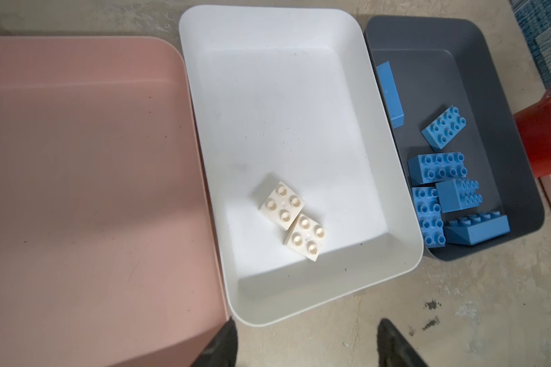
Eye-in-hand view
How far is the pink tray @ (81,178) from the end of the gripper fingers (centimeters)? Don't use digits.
twenty-three centimetres
